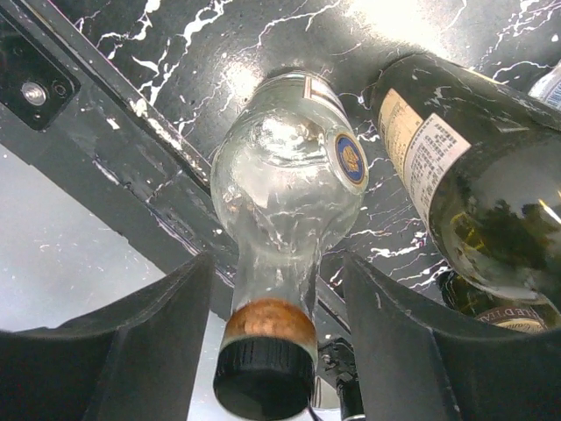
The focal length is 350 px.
how far sideways is the wine bottle at <489, 309> from the tool tip
Give it in centimetres. No need to be exact. Answer in a sentence.
The lateral move that lines the hand up with the wine bottle at <489, 309> is 20 cm to the right.

I want to know how far the black cap at <264, 377> is from the camera. Give it in centimetres. No need to be exact. Answer in a sentence.
The estimated depth of the black cap at <264, 377> from the camera is 9 cm.

